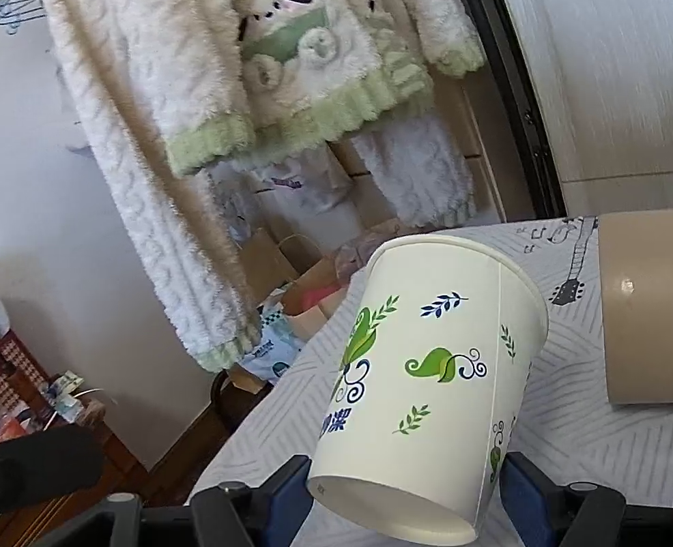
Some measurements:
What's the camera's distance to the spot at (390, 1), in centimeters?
69.3
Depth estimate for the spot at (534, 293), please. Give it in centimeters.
14.1
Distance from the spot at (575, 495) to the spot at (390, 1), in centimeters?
76.4
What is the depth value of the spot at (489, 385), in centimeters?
12.1
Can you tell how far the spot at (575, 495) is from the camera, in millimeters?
84
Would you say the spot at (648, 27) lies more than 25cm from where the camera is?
Yes
